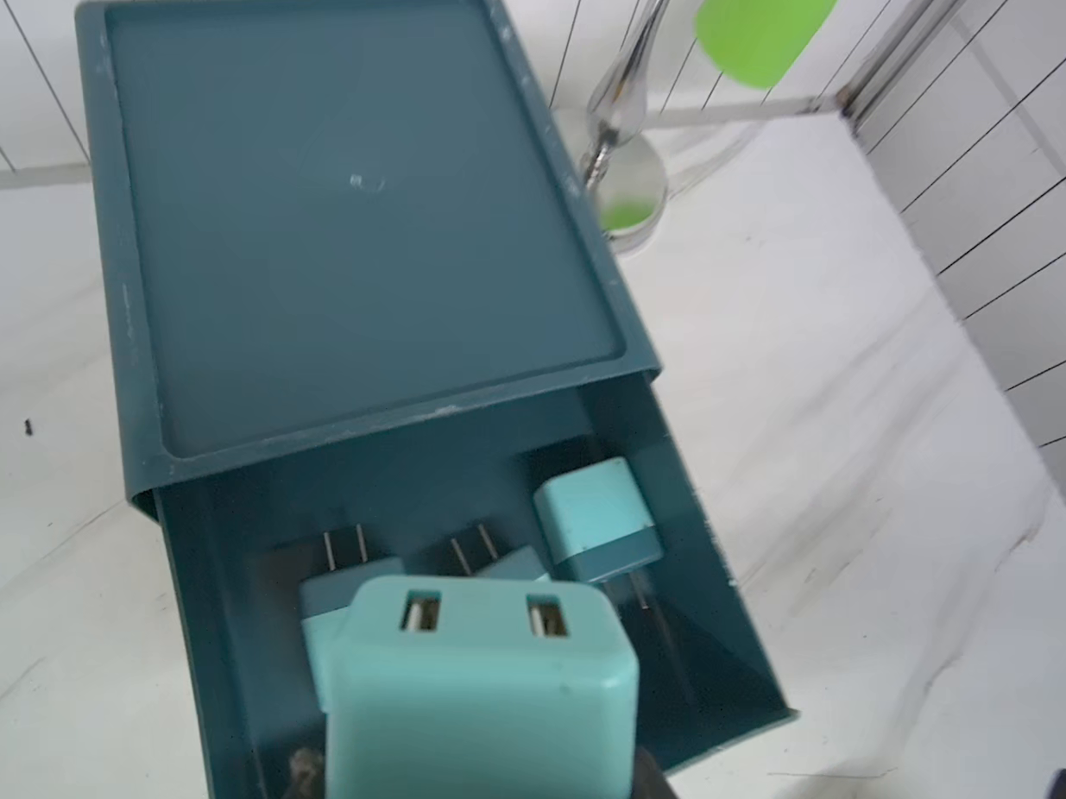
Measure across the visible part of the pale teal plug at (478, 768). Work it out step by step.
Actual span ≈ 3.8 cm
Edge pixels: (326, 768), (633, 768)
Span in pixels = 633 − 326 = 307 px
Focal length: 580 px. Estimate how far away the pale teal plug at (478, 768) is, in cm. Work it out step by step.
Distance from the camera = focal length × actual span ÷ span in pixels = 580 × 3.8 ÷ 307 = 7.2 cm
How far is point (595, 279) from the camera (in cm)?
23.1
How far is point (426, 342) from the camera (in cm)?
20.9
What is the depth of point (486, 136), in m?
0.250
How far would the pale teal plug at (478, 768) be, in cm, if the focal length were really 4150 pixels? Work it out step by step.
Distance from the camera = focal length × actual span ÷ span in pixels = 4150 × 3.8 ÷ 307 = 51.4 cm
